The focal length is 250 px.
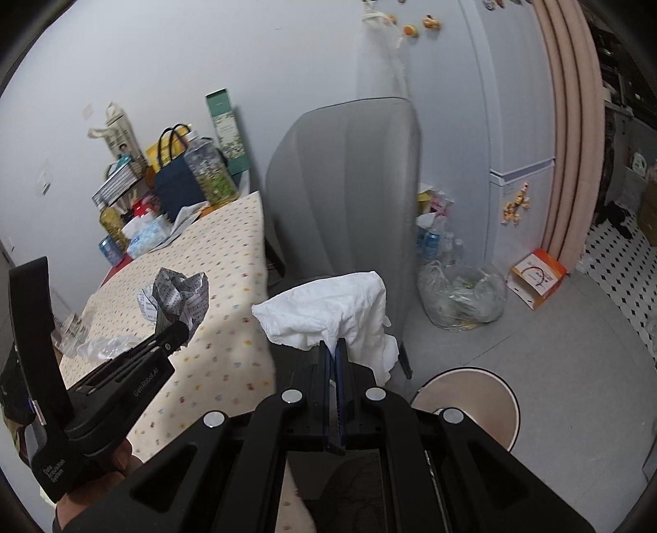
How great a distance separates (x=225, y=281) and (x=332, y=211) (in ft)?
1.165

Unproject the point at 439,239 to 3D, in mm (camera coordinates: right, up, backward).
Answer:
(455, 171, -951)

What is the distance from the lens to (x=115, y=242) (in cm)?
67.6

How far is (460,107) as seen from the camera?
0.619 metres

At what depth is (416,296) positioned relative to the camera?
44.89 inches

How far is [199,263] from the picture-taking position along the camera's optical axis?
1.418ft

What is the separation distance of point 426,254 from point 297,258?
21.48 inches

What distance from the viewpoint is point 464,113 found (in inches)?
24.53

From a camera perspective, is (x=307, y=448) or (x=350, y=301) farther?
(x=350, y=301)

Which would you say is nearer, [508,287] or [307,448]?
[307,448]

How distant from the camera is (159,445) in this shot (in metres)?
0.183

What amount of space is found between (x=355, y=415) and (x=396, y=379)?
0.926m

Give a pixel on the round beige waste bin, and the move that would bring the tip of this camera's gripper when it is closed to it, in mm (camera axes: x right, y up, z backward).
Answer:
(473,390), offset (339, -221, -353)

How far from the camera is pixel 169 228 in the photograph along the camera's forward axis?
0.637 meters

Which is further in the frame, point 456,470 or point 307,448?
point 307,448

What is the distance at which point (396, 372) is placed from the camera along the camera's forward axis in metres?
0.918

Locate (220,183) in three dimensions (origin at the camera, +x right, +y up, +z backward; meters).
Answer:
(-0.288, 0.261, -0.593)

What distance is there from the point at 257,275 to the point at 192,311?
0.564ft

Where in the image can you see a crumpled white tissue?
(329, 311)
